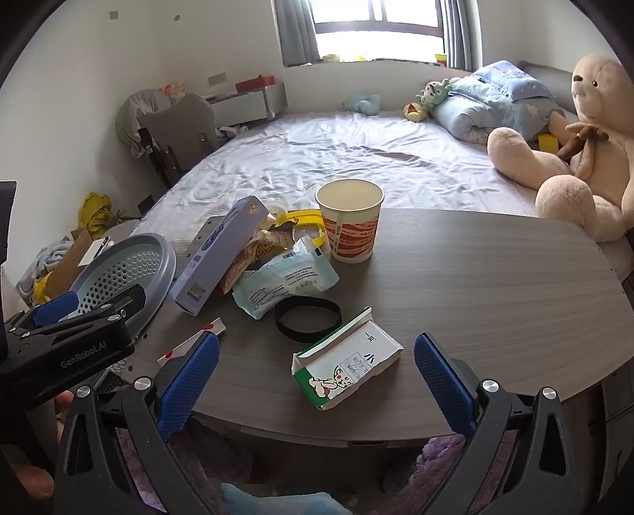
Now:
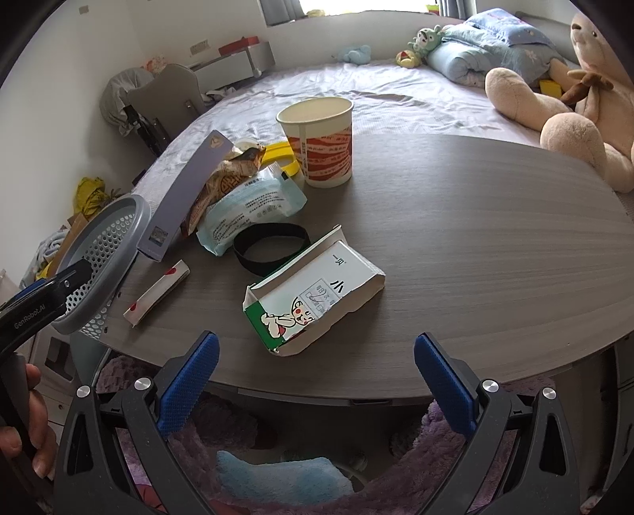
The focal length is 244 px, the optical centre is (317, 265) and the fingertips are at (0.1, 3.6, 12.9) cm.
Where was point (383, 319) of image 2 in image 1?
[400, 381]
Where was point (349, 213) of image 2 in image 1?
[372, 290]
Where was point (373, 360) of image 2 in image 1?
[392, 412]
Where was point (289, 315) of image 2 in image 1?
[332, 379]
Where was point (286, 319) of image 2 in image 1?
[330, 382]
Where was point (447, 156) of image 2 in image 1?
[456, 234]
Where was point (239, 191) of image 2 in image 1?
[278, 262]
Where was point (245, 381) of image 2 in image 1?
[288, 429]
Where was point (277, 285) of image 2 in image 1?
[320, 355]
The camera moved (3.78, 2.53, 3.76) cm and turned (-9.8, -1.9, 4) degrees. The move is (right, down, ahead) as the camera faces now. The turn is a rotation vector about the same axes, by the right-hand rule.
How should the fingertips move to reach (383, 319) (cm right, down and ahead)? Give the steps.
In image 1: (400, 381)
Lens distortion: too large to triangulate
Estimated depth ≈ 15.3 cm
Right of the camera ≈ 4.3 cm
Down from the camera ≈ 3.5 cm
From the fingertips = (right, down, depth) - fingertips = (4.3, 3.5, 15.3) - (0.1, 3.6, 12.9) = (4.2, -0.1, 2.4) cm
Between the fingers? no
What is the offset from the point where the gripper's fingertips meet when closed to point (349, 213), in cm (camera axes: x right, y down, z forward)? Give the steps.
In image 1: (372, 290)
Lens distortion: small
Corrected for the turn = (372, 290) rotated by (9.8, 1.9, -4) degrees = (381, 244)
Parallax in x = 381 - 349 = 32 px
Pixels from centre = 381 - 317 = 64 px
Depth = (focal length × move right - pixels from centre × move ahead) / parallax = (244 × 3.78 - 64 × 3.76) / 32 = (922.32 - 240.64) / 32 = 681.68 / 32 = 21.3 cm
Right of the camera = (x - centre x) × depth / focal length = (349 - 317) × 21.3 / 244 = 2.8 cm
Down from the camera = (y - centre y) × depth / focal length = (213 - 265) × 21.3 / 244 = -4.5 cm
From the fingertips = (right, down, depth) - fingertips = (2.8, -4.5, 21.3) - (0.1, 3.6, 12.9) = (2.7, -8.1, 8.4) cm
Between the fingers? no
